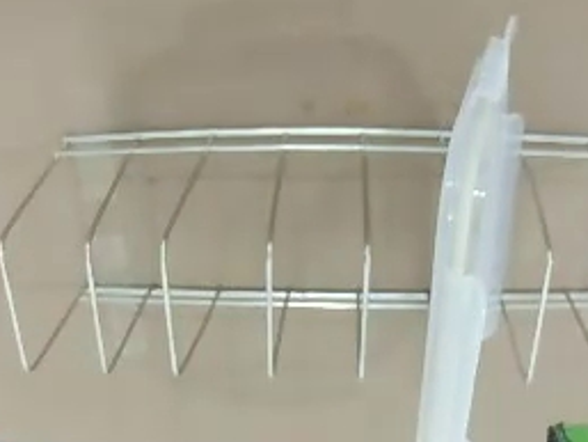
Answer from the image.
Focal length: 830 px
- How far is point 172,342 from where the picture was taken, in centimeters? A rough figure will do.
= 45
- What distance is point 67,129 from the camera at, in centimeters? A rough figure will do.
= 41
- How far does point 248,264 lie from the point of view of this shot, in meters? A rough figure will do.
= 0.43
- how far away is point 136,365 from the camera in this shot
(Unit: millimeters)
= 464
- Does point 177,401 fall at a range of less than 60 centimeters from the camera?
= Yes.
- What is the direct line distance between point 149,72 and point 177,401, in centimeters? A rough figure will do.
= 19
